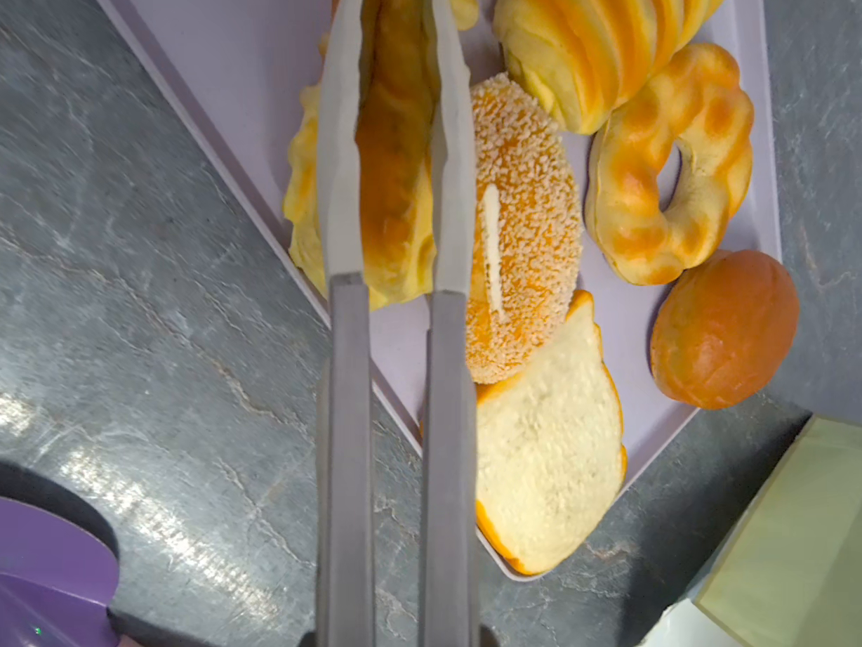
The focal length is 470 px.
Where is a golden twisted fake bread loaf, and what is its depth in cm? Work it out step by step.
Location: (693, 108)
Edges: (597, 242), (750, 102)
Apparent size = √((750 − 597)² + (242 − 102)²) = 207 px
Physical size ≈ 10.0 cm
Depth = focal length × physical size ÷ apparent size = 470 × 10.0 ÷ 207 = 22.7 cm
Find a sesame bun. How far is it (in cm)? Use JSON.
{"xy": [520, 296], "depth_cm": 17.8}
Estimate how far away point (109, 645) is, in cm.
19.2
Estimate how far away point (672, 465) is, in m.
0.361
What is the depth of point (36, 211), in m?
0.148
